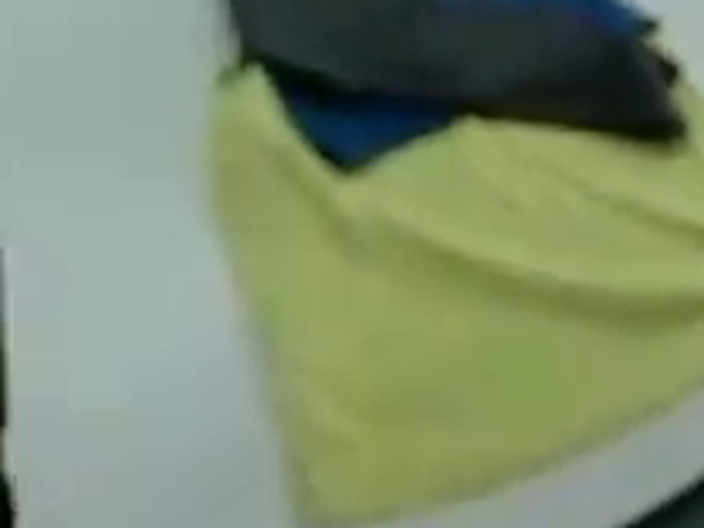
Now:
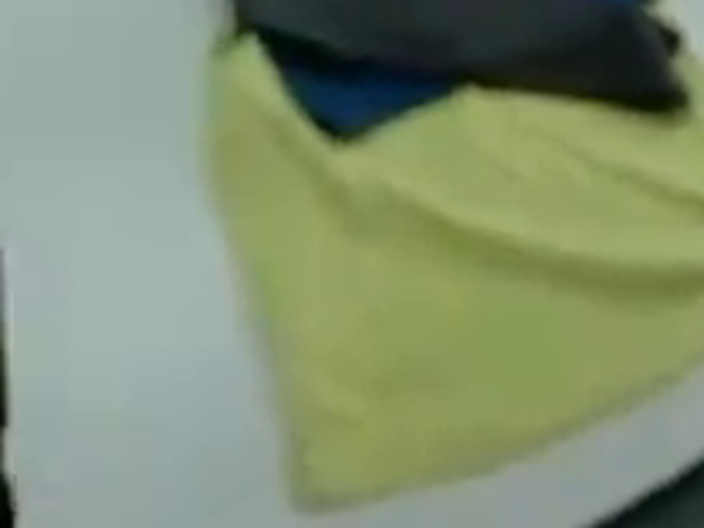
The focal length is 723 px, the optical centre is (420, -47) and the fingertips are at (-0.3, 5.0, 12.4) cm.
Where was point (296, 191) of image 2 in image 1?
[298, 220]
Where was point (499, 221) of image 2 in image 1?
[498, 251]
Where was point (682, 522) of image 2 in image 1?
out of view
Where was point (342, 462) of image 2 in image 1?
[341, 485]
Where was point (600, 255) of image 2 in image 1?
[598, 284]
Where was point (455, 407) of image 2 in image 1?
[454, 431]
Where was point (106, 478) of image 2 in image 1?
[108, 491]
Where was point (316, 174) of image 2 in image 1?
[319, 205]
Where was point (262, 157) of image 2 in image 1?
[265, 187]
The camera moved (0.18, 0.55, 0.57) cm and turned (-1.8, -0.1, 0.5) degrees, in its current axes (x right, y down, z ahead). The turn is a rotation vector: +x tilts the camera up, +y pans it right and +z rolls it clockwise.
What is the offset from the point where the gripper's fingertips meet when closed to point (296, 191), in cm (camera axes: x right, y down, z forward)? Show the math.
Match in image 1: (298, 220)
Lens distortion: too large to triangulate
Estimated depth ≈ 31.8 cm
Right of the camera ≈ -5.7 cm
Down from the camera ≈ 11.0 cm
Offset = (right, down, depth) − fingertips = (-5.7, 11.0, 31.8) − (-0.3, 5.0, 12.4) = (-5.4, 6.0, 19.4) cm
Would the fingertips close on that exact spot? no
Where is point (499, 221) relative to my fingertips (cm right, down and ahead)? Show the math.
Match in image 1: (498, 251)
Lens distortion: too large to triangulate
Estimated depth ≈ 33.8 cm
Right of the camera ≈ 3.9 cm
Down from the camera ≈ 13.2 cm
Offset = (right, down, depth) − fingertips = (3.9, 13.2, 33.8) − (-0.3, 5.0, 12.4) = (4.2, 8.2, 21.4) cm
Would the fingertips close on that exact spot? no
